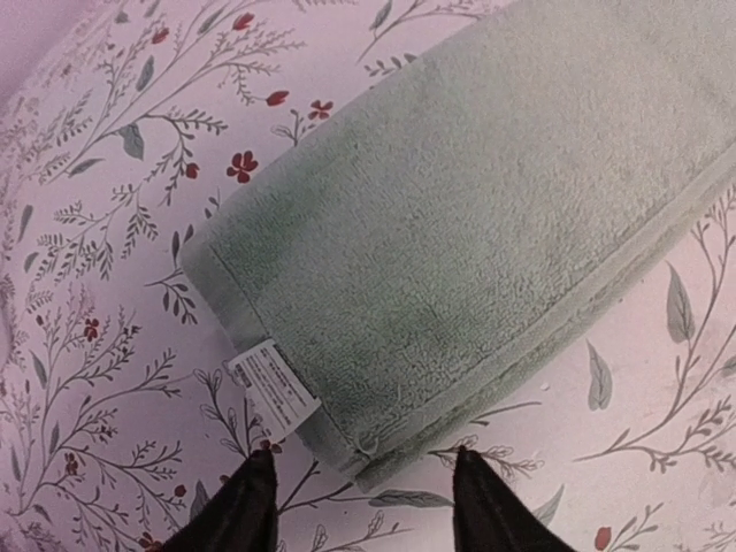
Q: Using depth, how far is point x=611, y=319 from point x=54, y=200, in inches? Number only.
A: 13.0
Q: Check which of point x=54, y=200 and point x=289, y=483 is farther from the camera.
A: point x=54, y=200
Q: What's the distance from my viewpoint to point x=355, y=390, in inches? Number only.
A: 5.4
Q: hey which is further back, point x=64, y=451 or point x=280, y=271
A: point x=64, y=451
Q: What is the distance between point x=289, y=483 and point x=355, y=390, measured point to point, in inches? Number only.
A: 2.1
Q: Would you say point x=611, y=319 sits under 9 inches away from the camera? Reply YES or NO.
A: YES
Q: How far from point x=581, y=515 is point x=64, y=451, in inches? Number only.
A: 11.0
